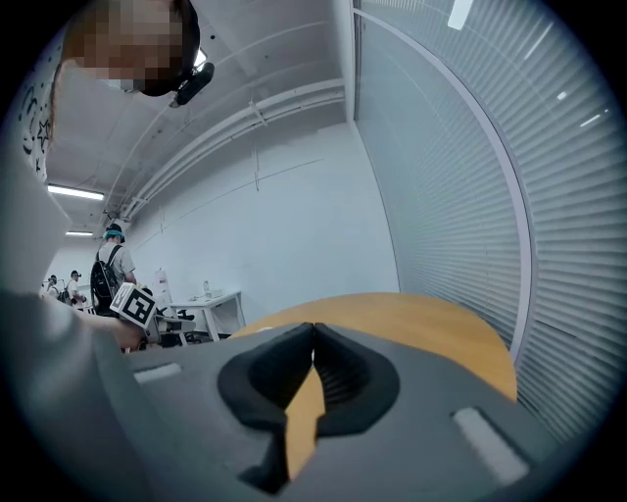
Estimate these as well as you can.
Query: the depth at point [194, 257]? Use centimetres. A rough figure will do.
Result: Roughly 213 centimetres from the viewpoint.
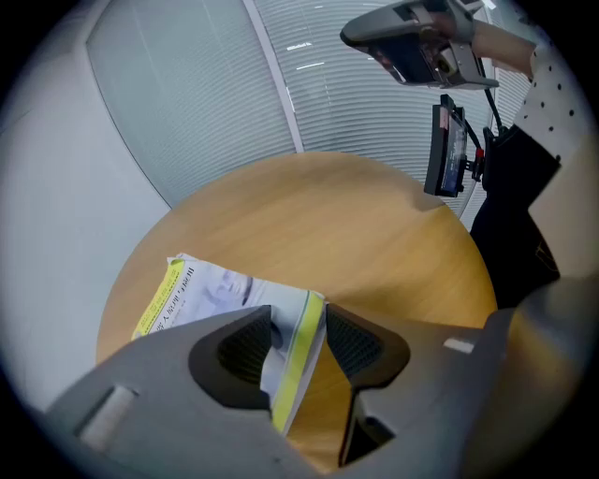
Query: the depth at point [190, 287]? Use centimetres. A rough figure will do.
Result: Roughly 16 centimetres from the viewpoint.
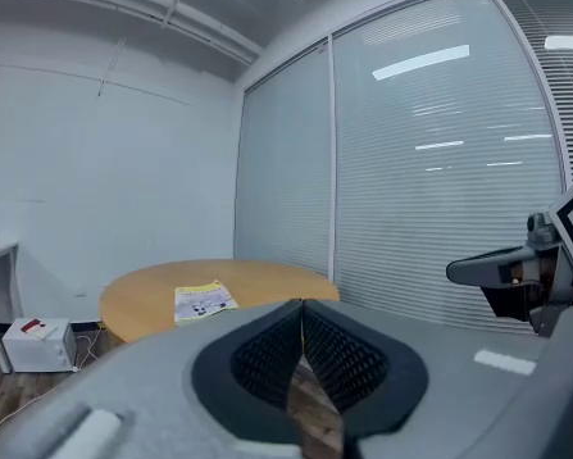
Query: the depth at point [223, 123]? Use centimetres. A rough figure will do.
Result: Roughly 206 centimetres from the viewpoint.
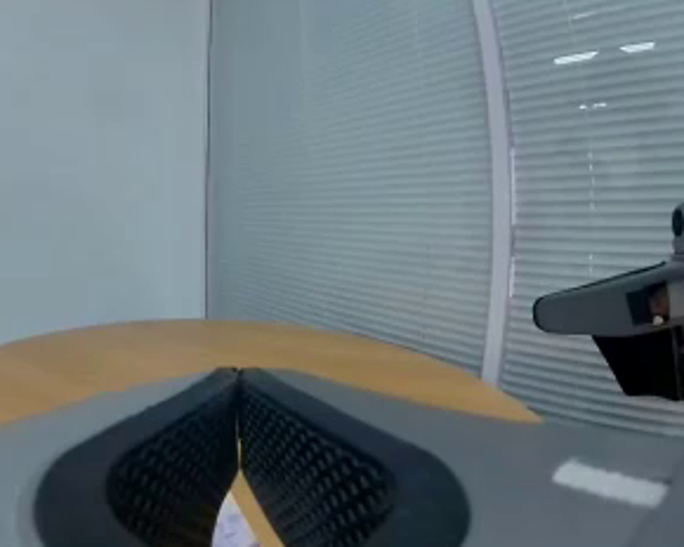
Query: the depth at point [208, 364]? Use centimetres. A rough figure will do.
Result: Roughly 68 centimetres from the viewpoint.
